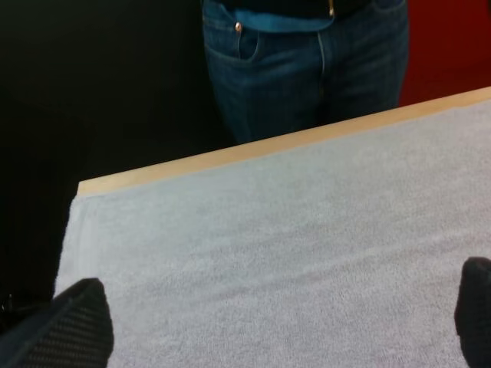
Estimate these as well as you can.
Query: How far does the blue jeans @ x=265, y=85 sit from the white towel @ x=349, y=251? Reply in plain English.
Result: Somewhere around 33.6 cm.
